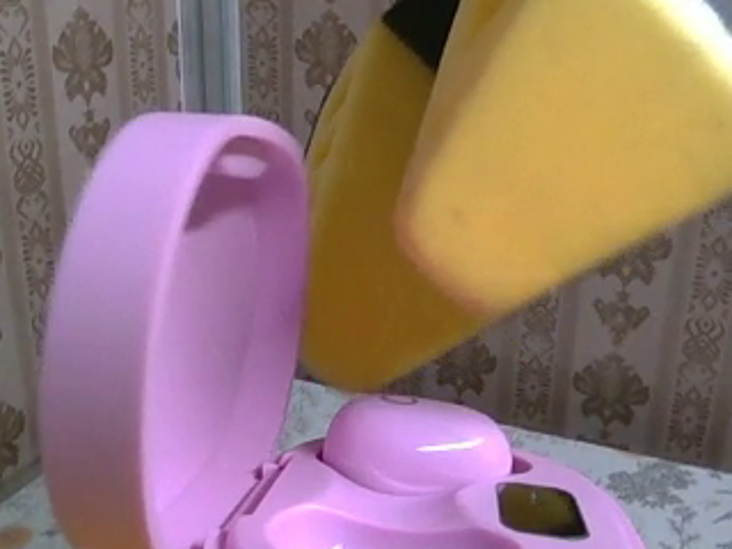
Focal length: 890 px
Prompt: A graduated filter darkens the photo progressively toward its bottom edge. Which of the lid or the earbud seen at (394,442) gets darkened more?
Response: The earbud

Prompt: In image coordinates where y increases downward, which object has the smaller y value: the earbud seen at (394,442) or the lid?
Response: The lid

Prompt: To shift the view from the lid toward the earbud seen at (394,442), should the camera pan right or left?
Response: Right

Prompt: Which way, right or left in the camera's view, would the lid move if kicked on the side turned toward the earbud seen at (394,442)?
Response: Left

